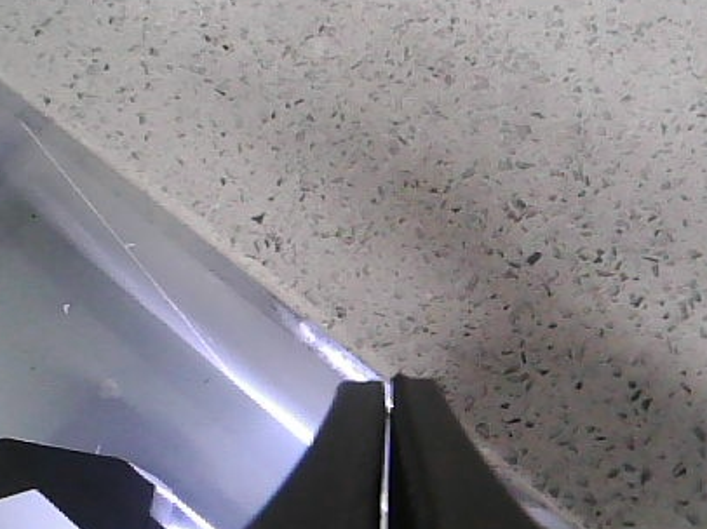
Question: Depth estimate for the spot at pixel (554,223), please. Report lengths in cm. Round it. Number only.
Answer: 20

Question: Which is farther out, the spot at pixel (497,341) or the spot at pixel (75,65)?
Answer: spot at pixel (75,65)

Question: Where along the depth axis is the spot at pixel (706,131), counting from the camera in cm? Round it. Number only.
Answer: 21

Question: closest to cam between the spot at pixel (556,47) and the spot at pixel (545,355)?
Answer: spot at pixel (545,355)

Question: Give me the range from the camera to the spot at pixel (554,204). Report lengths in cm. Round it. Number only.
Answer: 20

